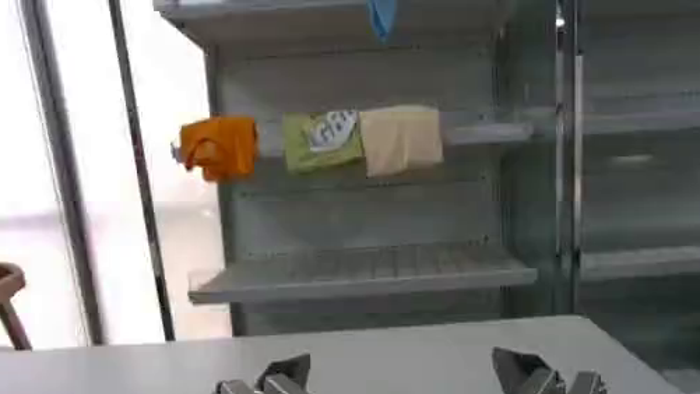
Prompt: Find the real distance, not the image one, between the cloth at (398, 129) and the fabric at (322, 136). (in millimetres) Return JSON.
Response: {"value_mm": 186}

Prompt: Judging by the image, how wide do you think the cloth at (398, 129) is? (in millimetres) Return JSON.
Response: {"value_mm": 186}

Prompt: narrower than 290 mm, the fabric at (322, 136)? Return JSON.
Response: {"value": true}

